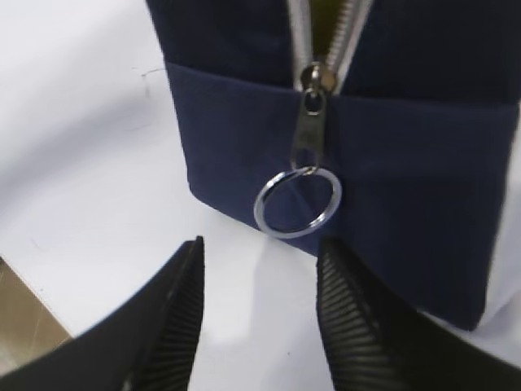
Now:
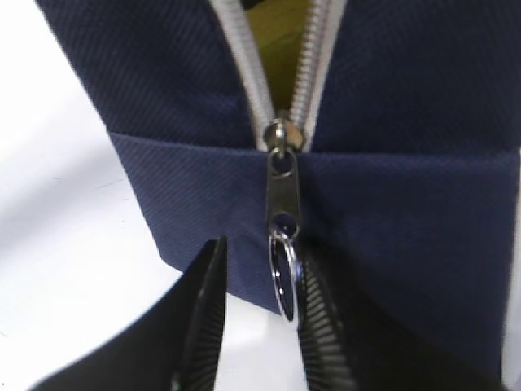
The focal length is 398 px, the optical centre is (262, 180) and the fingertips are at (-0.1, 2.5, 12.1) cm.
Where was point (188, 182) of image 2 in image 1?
[228, 114]
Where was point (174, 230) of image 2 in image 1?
[209, 163]
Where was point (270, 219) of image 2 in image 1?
[295, 153]
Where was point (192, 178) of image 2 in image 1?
[233, 112]
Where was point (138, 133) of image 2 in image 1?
[192, 64]
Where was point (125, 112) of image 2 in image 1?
[184, 44]
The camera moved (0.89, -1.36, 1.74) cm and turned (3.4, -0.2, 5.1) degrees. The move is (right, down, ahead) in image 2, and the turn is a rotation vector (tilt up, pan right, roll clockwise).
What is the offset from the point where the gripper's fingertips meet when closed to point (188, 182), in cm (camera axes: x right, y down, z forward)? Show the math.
In image 1: (228, 114)
Lens distortion: small
Without the rotation = (228, 114) rotated by (-3.4, 0.2, -5.1) degrees = (225, 141)
Shift in y = 141 − 182 = -41 px
Pixels from centre = 141 − 180 = -39 px
Depth = (focal length × move down − pixels from centre × move ahead) / shift = (398 × (-1.36) − (-39) × 1.74) / (-41) = (-541.28 − (-67.86)) / (-41) = -473.42 / (-41) = 11.5 cm
Right of the camera = (x − centre x) × depth / focal length = (188 − 262) × 11.5 / 398 = -2.1 cm
Down from the camera = (y − centre y) × depth / focal length = (182 − 180) × 11.5 / 398 = 0.1 cm
From the fingertips = (right, down, depth) − fingertips = (-2.1, 0.1, 11.5) − (-0.1, 2.5, 12.1) = (-2.0, -2.4, -0.6) cm
If I closed now, would that point be between the fingertips? no
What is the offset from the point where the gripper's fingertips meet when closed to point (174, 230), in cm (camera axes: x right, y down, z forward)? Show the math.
In image 1: (209, 163)
Lens distortion: small
Without the rotation = (209, 163) rotated by (-3.4, 0.2, -5.1) degrees = (210, 191)
Shift in y = 191 − 230 = -39 px
Pixels from centre = 191 − 180 = 11 px
Depth = (focal length × move down − pixels from centre × move ahead) / shift = (398 × (-1.36) − 11 × 1.74) / (-39) = (-541.28 − 19.14) / (-39) = -560.42 / (-39) = 14.4 cm
Right of the camera = (x − centre x) × depth / focal length = (174 − 262) × 14.4 / 398 = -3.2 cm
Down from the camera = (y − centre y) × depth / focal length = (230 − 180) × 14.4 / 398 = 1.8 cm
From the fingertips = (right, down, depth) − fingertips = (-3.2, 1.8, 14.4) − (-0.1, 2.5, 12.1) = (-3.1, -0.7, 2.3) cm
If I closed now, would that point be between the fingertips? no
